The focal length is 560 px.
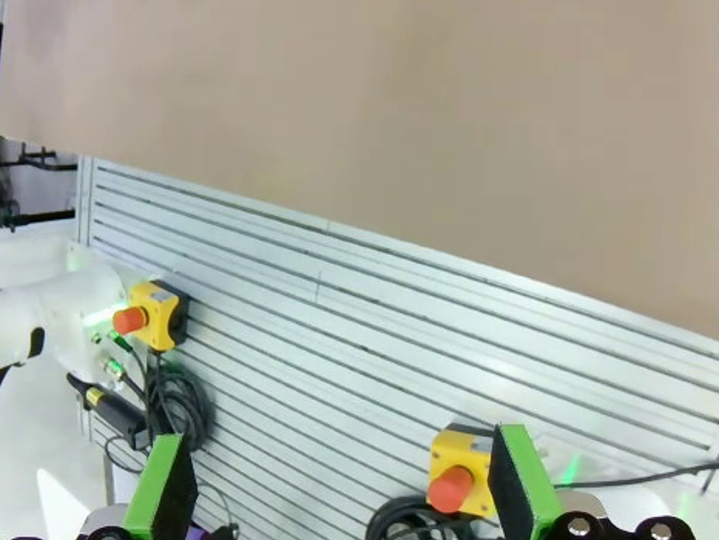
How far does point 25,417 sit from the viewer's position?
1288 mm

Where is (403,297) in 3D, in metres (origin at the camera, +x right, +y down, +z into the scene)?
(0.048, 0.029, 0.613)

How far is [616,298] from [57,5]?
76.2cm

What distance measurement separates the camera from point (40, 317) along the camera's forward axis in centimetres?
72.5

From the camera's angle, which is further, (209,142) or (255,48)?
(209,142)

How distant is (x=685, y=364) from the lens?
18.40 inches

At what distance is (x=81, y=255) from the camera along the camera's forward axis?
2.947 ft

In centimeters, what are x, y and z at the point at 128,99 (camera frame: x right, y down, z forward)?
(-26.3, -19.8, 58.7)

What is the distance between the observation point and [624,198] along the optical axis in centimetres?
35.6

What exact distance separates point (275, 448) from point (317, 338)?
0.629 ft

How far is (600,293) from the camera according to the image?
0.375 m

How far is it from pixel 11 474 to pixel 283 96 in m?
1.364

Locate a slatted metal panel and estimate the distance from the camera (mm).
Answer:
(428, 347), 609 mm

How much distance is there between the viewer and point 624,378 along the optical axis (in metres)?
0.501

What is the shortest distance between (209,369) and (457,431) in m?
0.396

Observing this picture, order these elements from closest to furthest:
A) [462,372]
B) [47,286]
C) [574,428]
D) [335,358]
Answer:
[574,428] → [462,372] → [335,358] → [47,286]

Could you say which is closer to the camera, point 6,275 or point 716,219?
point 716,219

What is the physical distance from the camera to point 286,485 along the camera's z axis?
0.757 meters
